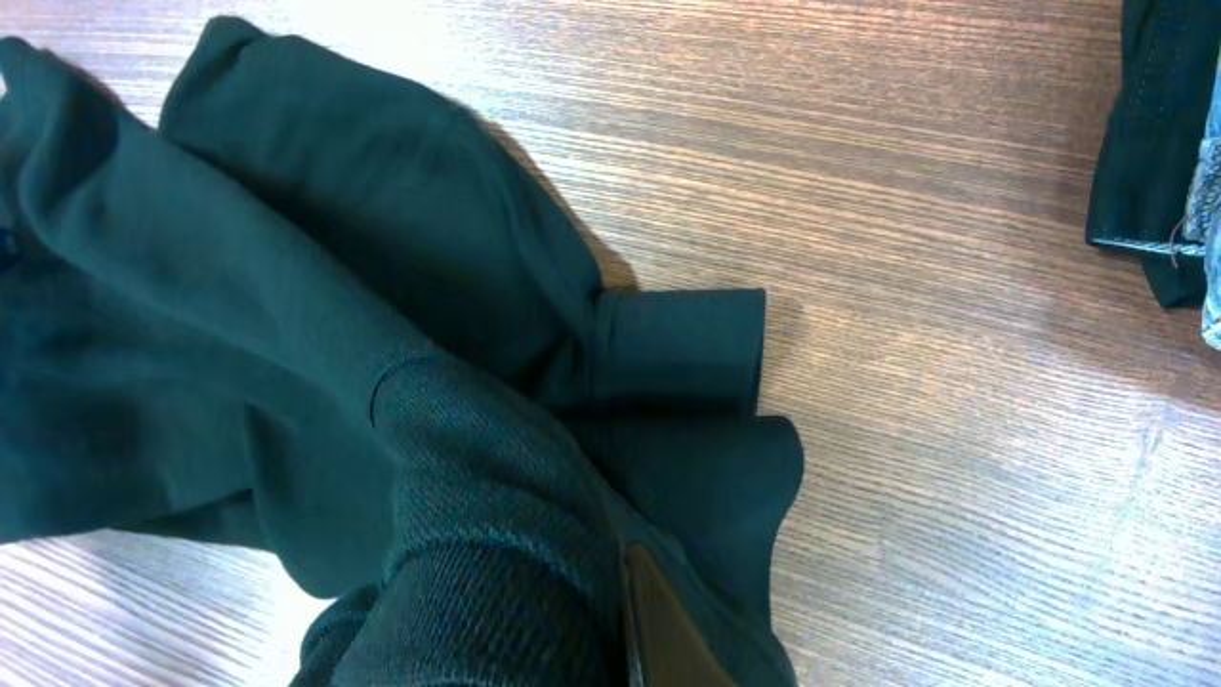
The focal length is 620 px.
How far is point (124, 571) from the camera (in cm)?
34.2
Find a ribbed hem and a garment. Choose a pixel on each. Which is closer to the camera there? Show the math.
Ribbed hem: at (680, 336), depth ≈ 25.4 cm
Garment: at (1155, 54), depth ≈ 20.5 cm
Compare the depths: 20.5 < 25.4
Answer: garment
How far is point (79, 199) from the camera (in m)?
0.285
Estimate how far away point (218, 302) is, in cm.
24.9
